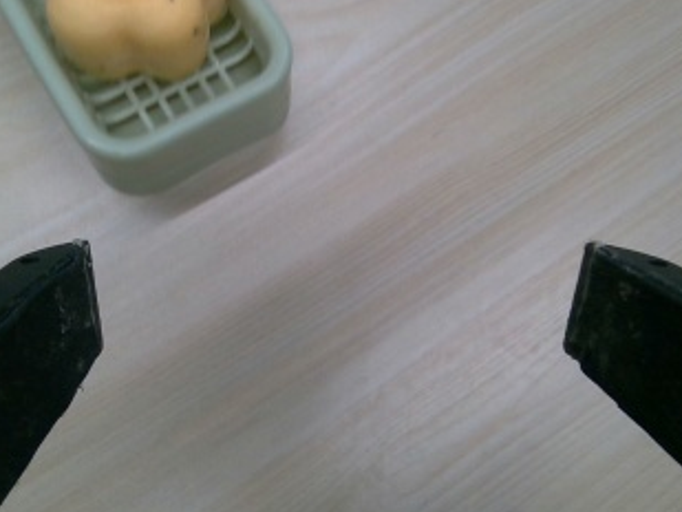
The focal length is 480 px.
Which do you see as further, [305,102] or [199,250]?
[305,102]

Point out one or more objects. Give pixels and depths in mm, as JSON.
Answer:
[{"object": "soap", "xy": [131, 29], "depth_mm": 149}]

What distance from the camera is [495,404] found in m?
0.196

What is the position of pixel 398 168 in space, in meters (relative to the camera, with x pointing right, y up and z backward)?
(0.024, 0.038, -0.210)

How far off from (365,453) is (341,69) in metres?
0.162

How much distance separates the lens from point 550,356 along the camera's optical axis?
0.204 m

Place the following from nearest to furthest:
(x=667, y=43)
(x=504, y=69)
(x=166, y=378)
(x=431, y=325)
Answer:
(x=166, y=378) → (x=431, y=325) → (x=504, y=69) → (x=667, y=43)

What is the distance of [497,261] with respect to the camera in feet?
0.687

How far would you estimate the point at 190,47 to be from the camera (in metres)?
0.159

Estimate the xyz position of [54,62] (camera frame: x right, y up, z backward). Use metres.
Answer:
(-0.099, 0.067, -0.156)

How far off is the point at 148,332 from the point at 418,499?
0.120 metres

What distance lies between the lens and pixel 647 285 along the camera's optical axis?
77mm

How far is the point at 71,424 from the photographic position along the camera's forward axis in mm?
165

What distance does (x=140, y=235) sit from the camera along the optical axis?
0.602 ft

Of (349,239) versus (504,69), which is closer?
(349,239)

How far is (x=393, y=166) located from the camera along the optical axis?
21.0cm

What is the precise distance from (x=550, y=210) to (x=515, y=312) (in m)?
0.050

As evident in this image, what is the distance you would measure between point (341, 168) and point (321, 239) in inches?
1.28
